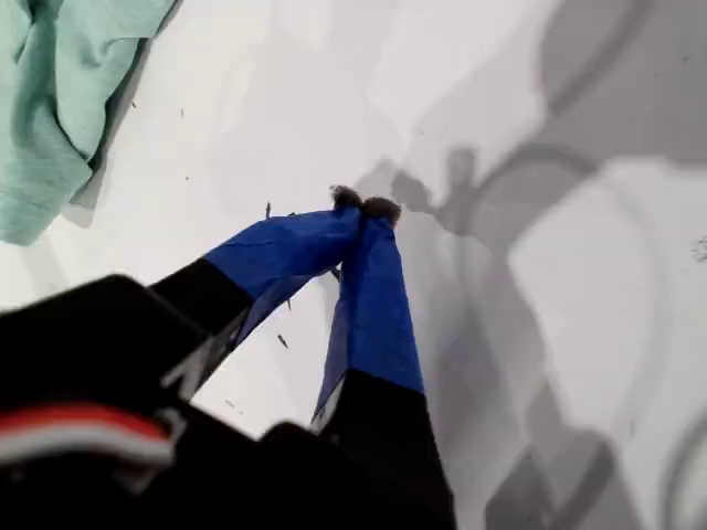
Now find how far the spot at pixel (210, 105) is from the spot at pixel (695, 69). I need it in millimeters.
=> 196 millimeters
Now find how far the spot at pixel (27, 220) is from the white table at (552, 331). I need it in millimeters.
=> 302 millimeters
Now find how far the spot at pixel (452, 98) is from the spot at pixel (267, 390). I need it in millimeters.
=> 165 millimeters
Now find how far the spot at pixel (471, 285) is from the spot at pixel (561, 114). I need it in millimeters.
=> 67 millimeters
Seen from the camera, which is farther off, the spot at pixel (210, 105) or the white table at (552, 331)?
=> The spot at pixel (210, 105)
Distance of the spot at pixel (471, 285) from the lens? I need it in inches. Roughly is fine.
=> 8 inches
